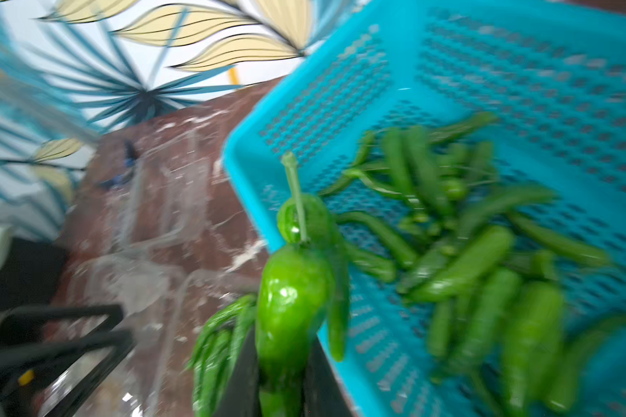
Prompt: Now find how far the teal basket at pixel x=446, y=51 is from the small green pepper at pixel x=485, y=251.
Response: around 7.6 in

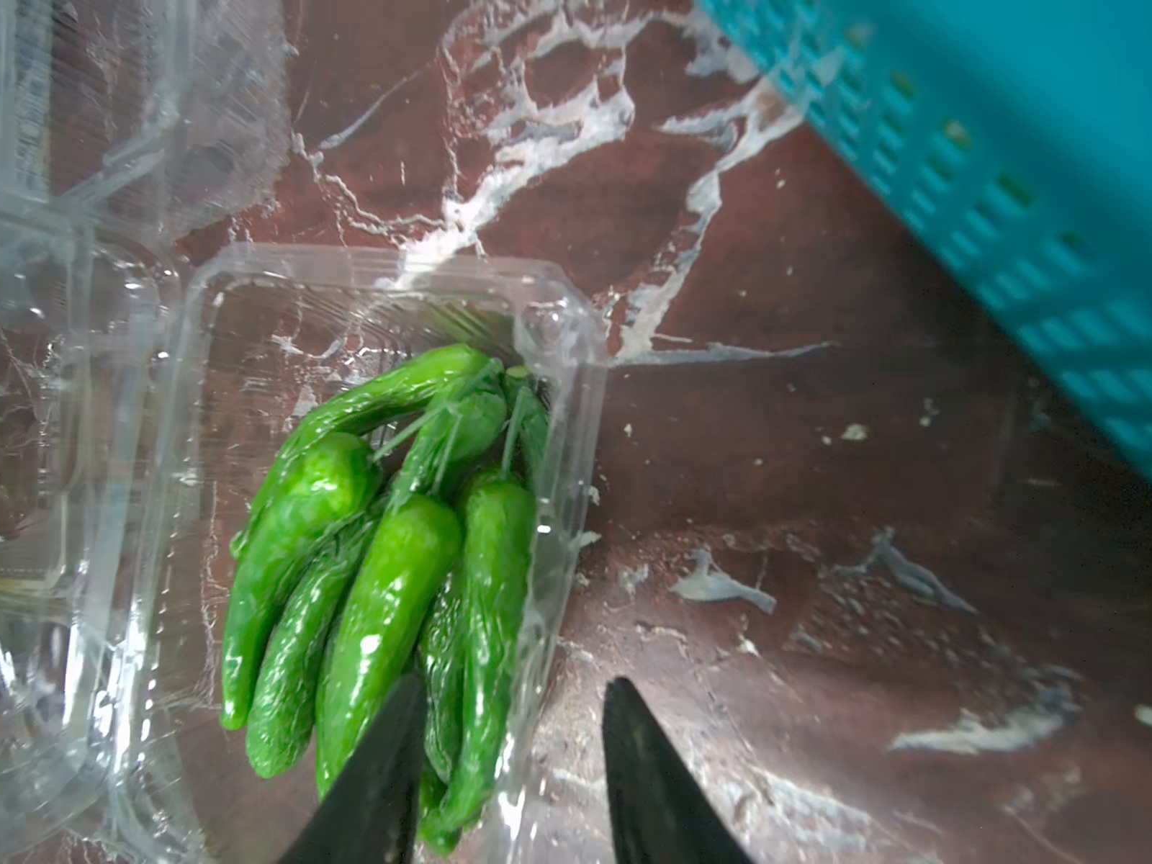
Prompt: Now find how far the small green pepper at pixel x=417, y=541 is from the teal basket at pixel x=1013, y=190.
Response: around 5.0 in

